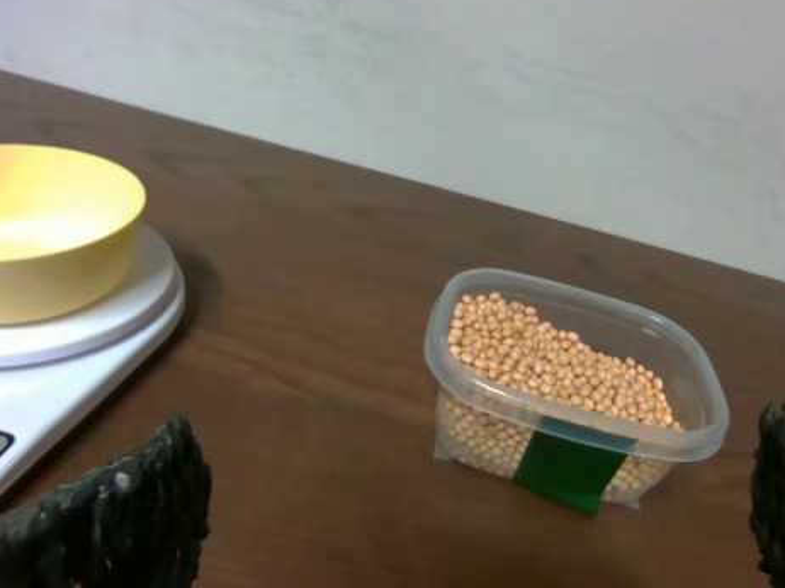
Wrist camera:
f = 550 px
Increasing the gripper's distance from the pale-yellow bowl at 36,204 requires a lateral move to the right.
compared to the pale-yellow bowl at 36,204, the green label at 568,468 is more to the right in this shot.
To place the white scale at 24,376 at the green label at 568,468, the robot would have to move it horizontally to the right in the image.
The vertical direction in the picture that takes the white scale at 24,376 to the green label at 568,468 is down.
